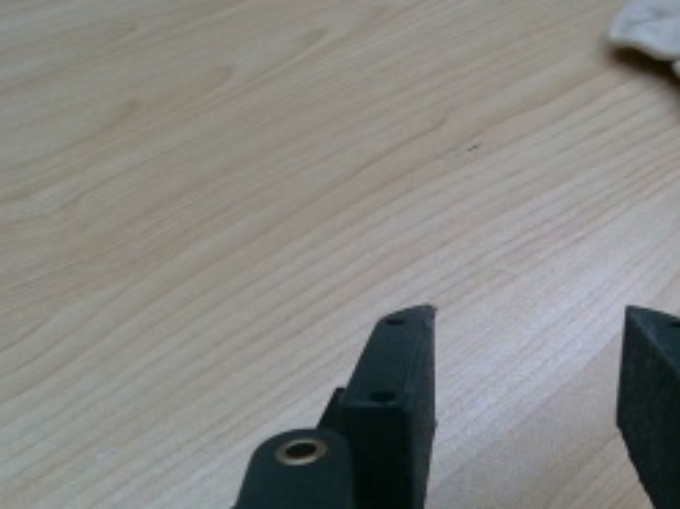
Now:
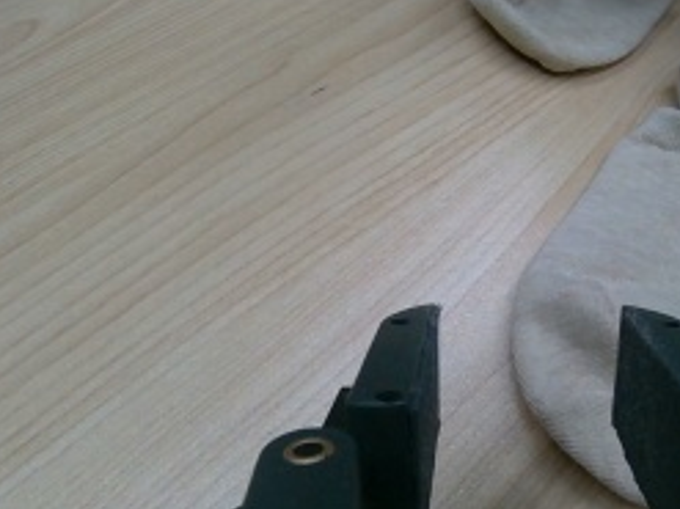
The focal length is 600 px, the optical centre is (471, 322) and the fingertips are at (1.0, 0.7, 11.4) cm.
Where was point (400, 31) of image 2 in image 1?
[547, 99]
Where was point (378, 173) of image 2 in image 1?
[528, 226]
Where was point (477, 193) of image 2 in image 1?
[620, 252]
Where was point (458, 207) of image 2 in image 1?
[603, 263]
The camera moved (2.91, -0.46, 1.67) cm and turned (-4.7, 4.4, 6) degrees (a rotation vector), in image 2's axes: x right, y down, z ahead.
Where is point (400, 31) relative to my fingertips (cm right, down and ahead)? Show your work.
In image 1: (547, 99)
Lens distortion: small
Corrected for the turn = (547, 99) rotated by (4.7, -4.4, -6) degrees = (475, 38)
Disparity in x = 475 - 400 = 75 px
Pixels from centre = 475 - 471 = 4 px
Depth = (focal length · move right - pixels from centre · move ahead) / disparity = (600 · 2.91 - 4 · 1.67) / 75 = (1746 - 6.68) / 75 = 1739.32 / 75 = 23.2 cm
Right of the camera = (x - centre x) · depth / focal length = (400 - 471) · 23.2 / 600 = -2.7 cm
Down from the camera = (y - centre y) · depth / focal length = (31 - 322) · 23.2 / 600 = -11.3 cm
From the fingertips = (right, down, depth) - fingertips = (-2.7, -11.3, 23.2) - (1.0, 0.7, 11.4) = (-3.7, -12.0, 11.8) cm
Between the fingers? no
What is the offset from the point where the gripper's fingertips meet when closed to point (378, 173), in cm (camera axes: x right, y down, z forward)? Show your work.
In image 1: (528, 226)
Lens distortion: small
Corrected for the turn = (528, 226) rotated by (4.7, -4.4, -6) degrees = (469, 172)
Disparity in x = 469 - 378 = 91 px
Pixels from centre = 469 - 471 = -2 px
Depth = (focal length · move right - pixels from centre · move ahead) / disparity = (600 · 2.91 - (-2) · 1.67) / 91 = (1746 - (-3.34)) / 91 = 1749.34 / 91 = 19.2 cm
Right of the camera = (x - centre x) · depth / focal length = (378 - 471) · 19.2 / 600 = -3.0 cm
Down from the camera = (y - centre y) · depth / focal length = (173 - 322) · 19.2 / 600 = -4.8 cm
From the fingertips = (right, down, depth) - fingertips = (-3.0, -4.8, 19.2) - (1.0, 0.7, 11.4) = (-4.0, -5.5, 7.8) cm
Between the fingers? no
